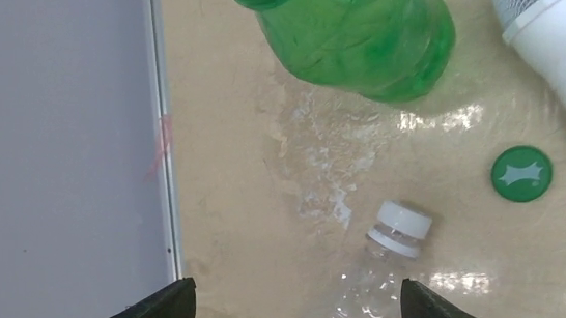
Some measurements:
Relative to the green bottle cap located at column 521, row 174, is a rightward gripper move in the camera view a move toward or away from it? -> Toward
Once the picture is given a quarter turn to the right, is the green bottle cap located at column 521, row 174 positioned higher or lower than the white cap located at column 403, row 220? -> Lower
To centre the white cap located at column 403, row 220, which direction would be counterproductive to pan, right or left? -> Left
